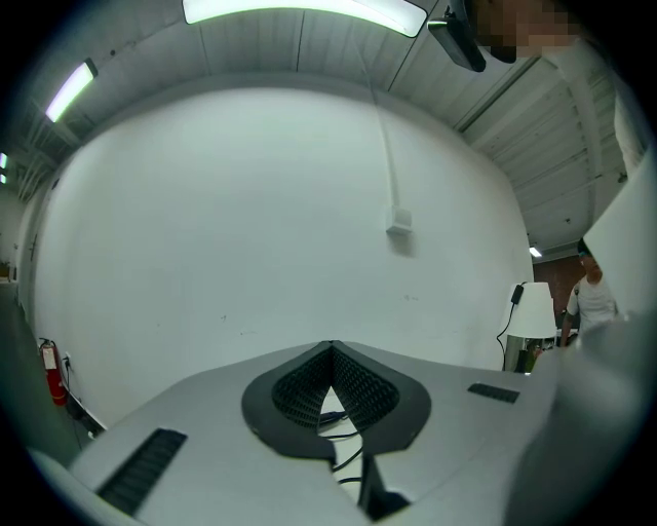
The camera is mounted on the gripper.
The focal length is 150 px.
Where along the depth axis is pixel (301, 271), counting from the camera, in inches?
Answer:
17.1 in
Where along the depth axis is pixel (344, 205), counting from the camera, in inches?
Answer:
19.4 in
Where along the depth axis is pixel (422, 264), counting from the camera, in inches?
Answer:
20.4 in
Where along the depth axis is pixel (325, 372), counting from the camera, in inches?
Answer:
3.8 in
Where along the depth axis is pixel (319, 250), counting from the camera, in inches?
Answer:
17.9 in
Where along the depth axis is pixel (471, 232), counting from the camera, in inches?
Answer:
24.4 in
